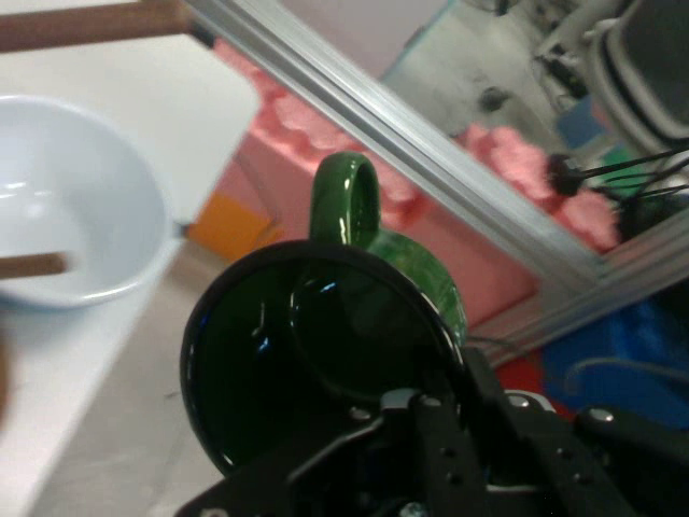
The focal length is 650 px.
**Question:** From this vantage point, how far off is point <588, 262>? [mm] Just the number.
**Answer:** 963

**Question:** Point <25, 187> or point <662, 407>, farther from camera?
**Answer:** point <662, 407>

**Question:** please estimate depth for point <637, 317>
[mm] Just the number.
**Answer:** 1006

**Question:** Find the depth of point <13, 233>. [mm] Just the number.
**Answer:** 437

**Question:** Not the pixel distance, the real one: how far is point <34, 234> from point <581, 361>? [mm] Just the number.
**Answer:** 850

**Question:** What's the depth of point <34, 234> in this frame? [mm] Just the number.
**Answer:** 445

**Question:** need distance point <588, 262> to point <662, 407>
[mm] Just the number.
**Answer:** 237

